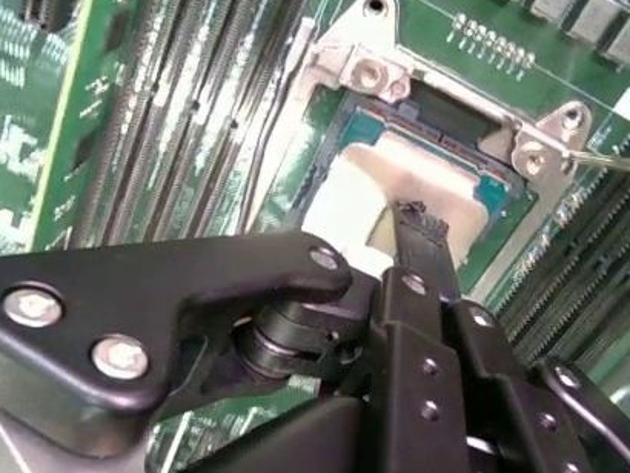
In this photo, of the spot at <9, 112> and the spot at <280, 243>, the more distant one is the spot at <9, 112>.
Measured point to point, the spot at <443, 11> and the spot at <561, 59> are 3.1 cm apart.
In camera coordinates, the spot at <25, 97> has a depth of 16.1 cm.
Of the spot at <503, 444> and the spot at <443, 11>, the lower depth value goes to the spot at <503, 444>.
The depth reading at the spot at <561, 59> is 14.5 cm.
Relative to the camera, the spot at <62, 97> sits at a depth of 12.5 cm.
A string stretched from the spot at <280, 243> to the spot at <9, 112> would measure 9.1 cm.
